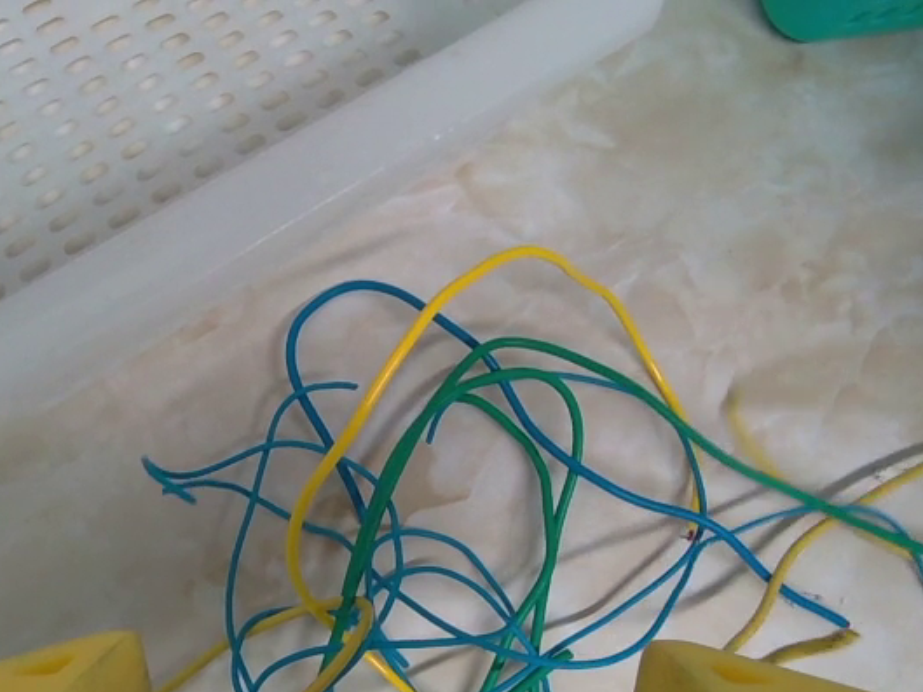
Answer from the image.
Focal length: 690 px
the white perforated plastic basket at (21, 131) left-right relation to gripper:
left
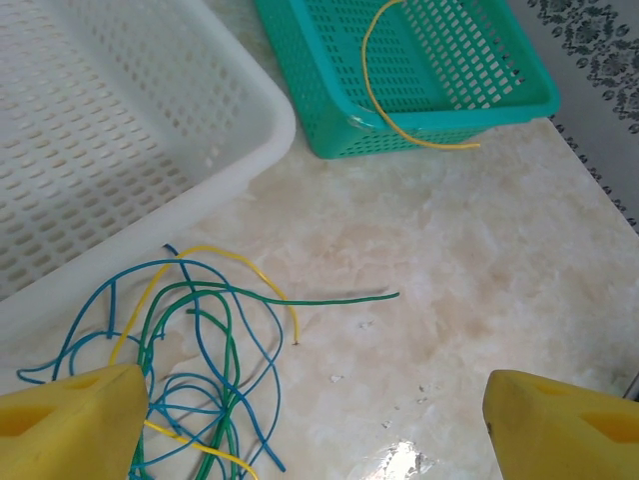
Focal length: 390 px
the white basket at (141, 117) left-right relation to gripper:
left
